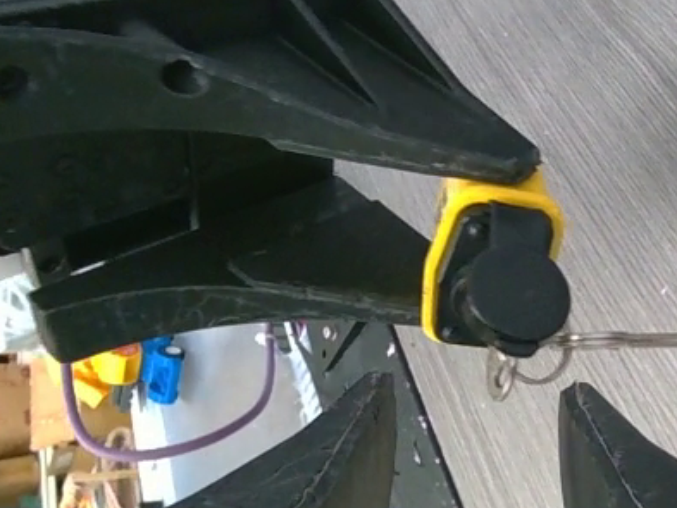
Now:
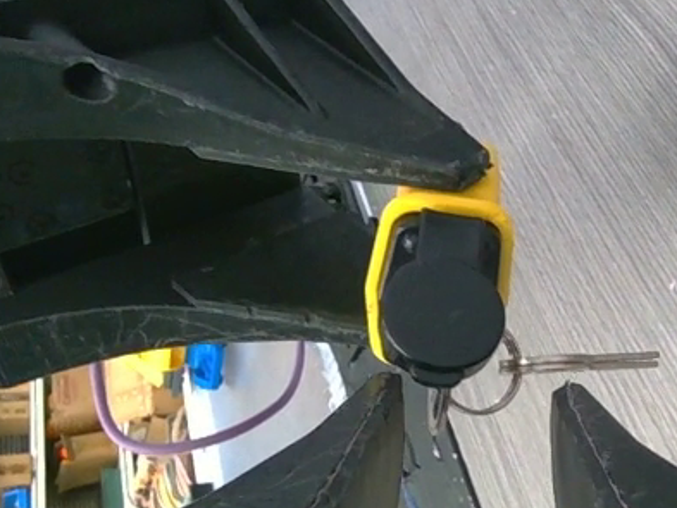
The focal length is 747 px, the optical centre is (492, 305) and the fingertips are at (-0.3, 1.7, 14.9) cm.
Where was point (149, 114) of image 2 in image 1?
[236, 108]
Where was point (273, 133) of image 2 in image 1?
[350, 128]
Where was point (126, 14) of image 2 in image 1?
[203, 14]
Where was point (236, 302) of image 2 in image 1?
[291, 283]
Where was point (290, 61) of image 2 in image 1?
[354, 61]
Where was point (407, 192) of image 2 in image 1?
[465, 185]
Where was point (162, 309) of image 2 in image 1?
[221, 289]
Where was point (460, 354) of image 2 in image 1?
[536, 328]
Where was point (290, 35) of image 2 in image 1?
[346, 37]
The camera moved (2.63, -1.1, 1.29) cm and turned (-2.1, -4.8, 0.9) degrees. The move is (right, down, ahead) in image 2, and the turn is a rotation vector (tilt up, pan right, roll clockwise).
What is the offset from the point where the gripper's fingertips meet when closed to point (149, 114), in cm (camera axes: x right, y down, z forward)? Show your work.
Same point in image 1: (236, 108)
Lens distortion: small
Corrected for the turn = (236, 108) rotated by (2.1, 4.8, -0.9) degrees = (299, 87)
Parallax in x = 299 - 149 = 150 px
Pixels from centre = 299 - 492 = -193 px
Depth = (focal length * move right - pixels from centre * move ahead) / parallax = (747 * 2.63 - (-193) * 1.29) / 150 = (1964.61 - (-248.97)) / 150 = 2213.58 / 150 = 14.8 cm
Right of the camera = (x - centre x) * depth / focal length = (149 - 492) * 14.8 / 747 = -6.8 cm
Down from the camera = (y - centre y) * depth / focal length = (114 - 305) * 14.8 / 747 = -3.8 cm
Offset = (right, down, depth) - fingertips = (-6.8, -3.8, 14.8) - (-0.3, 1.7, 14.9) = (-6.5, -5.5, -0.1) cm
Between the fingers? no
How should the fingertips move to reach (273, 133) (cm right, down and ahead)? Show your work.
Same point in image 1: (350, 128)
Lens distortion: small
Corrected for the turn = (350, 128) rotated by (2.1, 4.8, -0.9) degrees = (410, 103)
Parallax in x = 410 - 273 = 137 px
Pixels from centre = 410 - 492 = -82 px
Depth = (focal length * move right - pixels from centre * move ahead) / parallax = (747 * 2.63 - (-82) * 1.29) / 137 = (1964.61 - (-105.78)) / 137 = 2070.39 / 137 = 15.1 cm
Right of the camera = (x - centre x) * depth / focal length = (273 - 492) * 15.1 / 747 = -4.4 cm
Down from the camera = (y - centre y) * depth / focal length = (133 - 305) * 15.1 / 747 = -3.5 cm
Offset = (right, down, depth) - fingertips = (-4.4, -3.5, 15.1) - (-0.3, 1.7, 14.9) = (-4.1, -5.2, 0.2) cm
Between the fingers? no
